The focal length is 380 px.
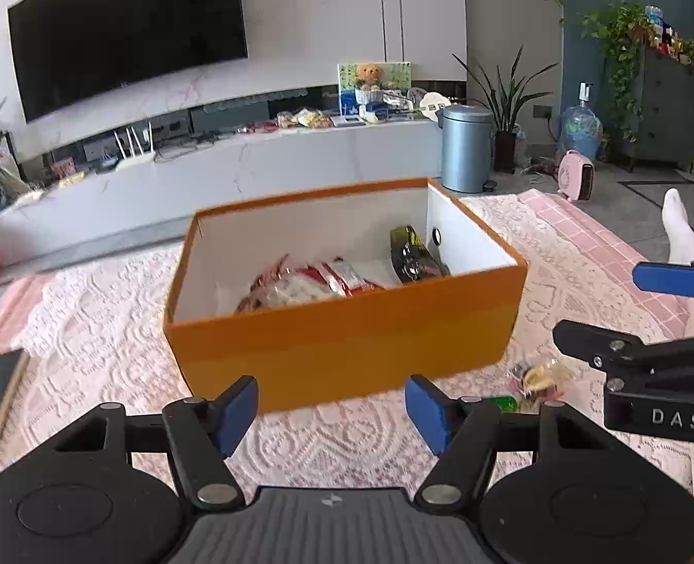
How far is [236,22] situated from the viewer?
136.8 cm

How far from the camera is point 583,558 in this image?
4.0cm

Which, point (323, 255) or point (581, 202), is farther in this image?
point (581, 202)

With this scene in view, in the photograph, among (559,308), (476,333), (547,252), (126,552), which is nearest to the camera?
(126,552)

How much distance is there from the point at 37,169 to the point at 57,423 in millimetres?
1982

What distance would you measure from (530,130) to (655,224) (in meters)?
1.036

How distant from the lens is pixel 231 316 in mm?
253

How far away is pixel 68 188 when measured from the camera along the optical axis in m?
1.405

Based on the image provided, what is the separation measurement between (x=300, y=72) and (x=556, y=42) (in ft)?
5.419

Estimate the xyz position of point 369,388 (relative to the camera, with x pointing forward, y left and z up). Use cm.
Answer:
(33.1, -2.0, -9.5)

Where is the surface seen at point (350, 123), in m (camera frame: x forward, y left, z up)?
(1.684, -0.022, 0.739)

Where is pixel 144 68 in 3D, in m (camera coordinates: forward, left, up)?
(1.369, 0.905, 0.986)

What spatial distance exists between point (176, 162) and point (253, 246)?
1334 millimetres

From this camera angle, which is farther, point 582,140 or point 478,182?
point 582,140

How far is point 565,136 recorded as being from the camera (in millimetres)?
2064

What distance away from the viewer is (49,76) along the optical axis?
119.6 cm

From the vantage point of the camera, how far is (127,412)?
1.046ft

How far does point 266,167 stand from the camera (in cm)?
165.3

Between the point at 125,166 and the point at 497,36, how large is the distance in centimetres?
210.1

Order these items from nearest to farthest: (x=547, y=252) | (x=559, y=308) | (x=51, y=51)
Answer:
(x=559, y=308), (x=547, y=252), (x=51, y=51)

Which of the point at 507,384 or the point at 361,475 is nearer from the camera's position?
the point at 361,475

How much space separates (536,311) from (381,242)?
0.214 m

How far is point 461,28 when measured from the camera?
1694 millimetres
